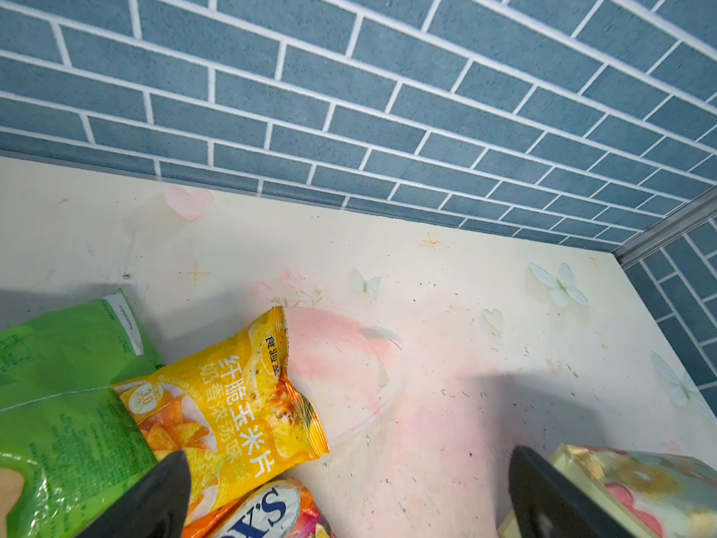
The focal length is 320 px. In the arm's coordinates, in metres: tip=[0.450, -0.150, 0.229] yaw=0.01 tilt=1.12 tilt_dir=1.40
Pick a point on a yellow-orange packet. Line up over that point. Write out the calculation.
Yellow-orange packet: at (237, 399)
Going straight down, the gripper lands at: (253, 501)
Error right in the image ≈ -0.023 m
Error up in the image ≈ 0.057 m
Image right, in the arm's axes = (cos(yaw), sin(yaw)) = (cos(0.01), sin(0.01)) = (1.000, 0.010)
Image up, in the arm's axes = (-sin(yaw), cos(yaw)) = (-0.010, 1.000)
Move = error right × image right + error up × image up = -0.023 × (1.000, 0.010) + 0.057 × (-0.010, 1.000) = (-0.024, 0.057) m
Goal = tip + move = (0.450, -0.150) + (-0.024, 0.057) = (0.426, -0.093) m
Length of the move = √((-0.024)² + 0.057²) = 0.062 m
Lined up before moving (within 0.02 m)? 0.062 ≥ 0.02, so no
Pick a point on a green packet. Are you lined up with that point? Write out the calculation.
Green packet: at (47, 385)
Going straight down, the gripper lands at: (253, 501)
Error right in the image ≈ -0.133 m
Error up in the image ≈ 0.051 m
Image right, in the arm's axes = (cos(yaw), sin(yaw)) = (cos(0.01), sin(0.01)) = (1.000, 0.010)
Image up, in the arm's axes = (-sin(yaw), cos(yaw)) = (-0.010, 1.000)
Move = error right × image right + error up × image up = -0.133 × (1.000, 0.010) + 0.051 × (-0.010, 1.000) = (-0.134, 0.050) m
Goal = tip + move = (0.450, -0.150) + (-0.134, 0.050) = (0.316, -0.100) m
Length of the move = √((-0.134)² + 0.050²) = 0.143 m
Lined up (within 0.02 m)? 0.143 ≥ 0.02, so no
